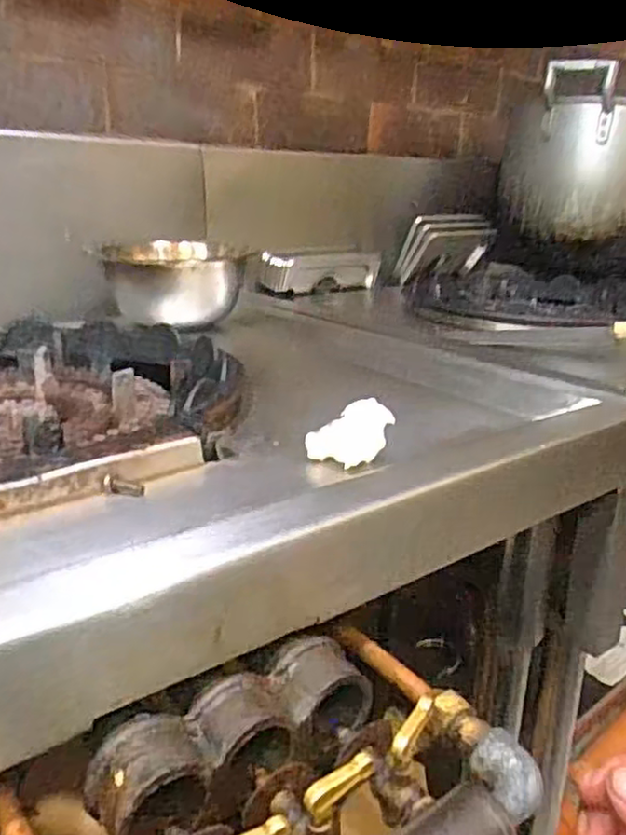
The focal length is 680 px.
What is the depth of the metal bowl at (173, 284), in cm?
72.8
